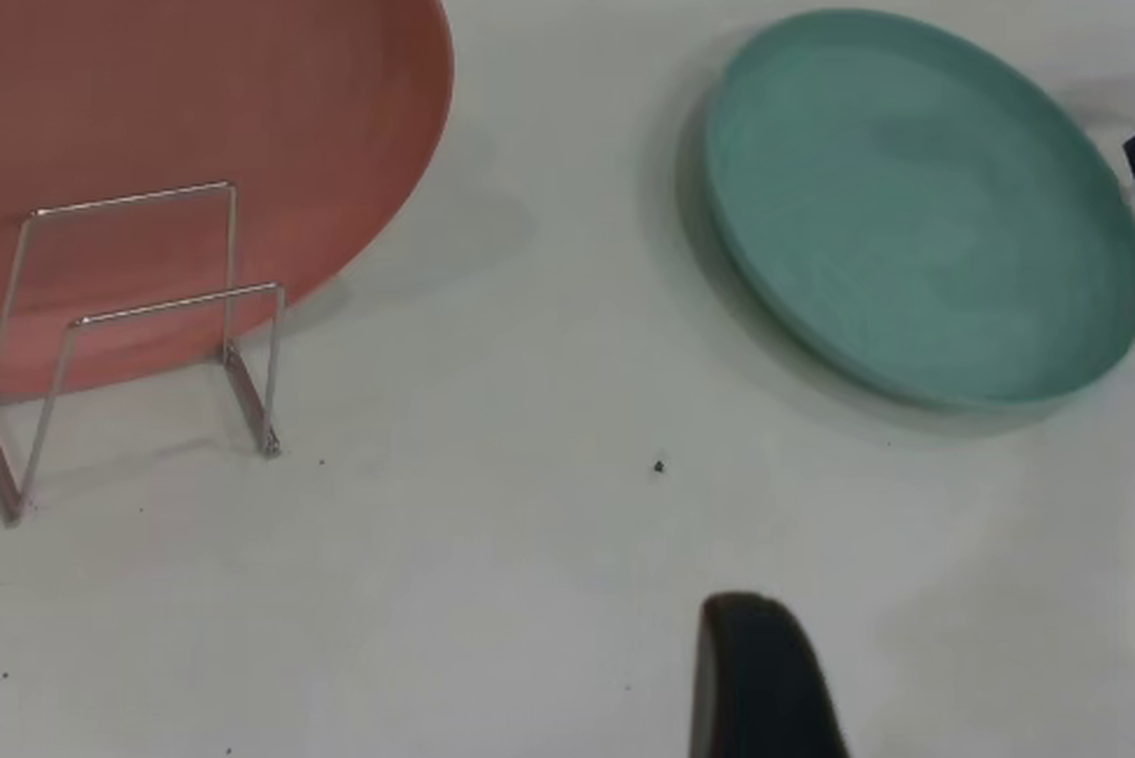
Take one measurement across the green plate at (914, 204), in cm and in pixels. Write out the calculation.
Actual span ≈ 19.5 cm
Edges: (747, 42), (1088, 383)
Span in pixels = sqrt((1088 - 747)^2 + (383 - 42)^2) = 482 px
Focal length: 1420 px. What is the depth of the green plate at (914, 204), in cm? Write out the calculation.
Depth = focal length * actual span / span in pixels = 1420 * 19.5 / 482 = 57.4 cm
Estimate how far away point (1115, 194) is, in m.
0.620
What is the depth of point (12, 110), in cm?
39.4
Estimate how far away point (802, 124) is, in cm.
61.2
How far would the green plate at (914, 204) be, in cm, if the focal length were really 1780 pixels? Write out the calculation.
Depth = focal length * actual span / span in pixels = 1780 * 19.5 / 482 = 72.0 cm
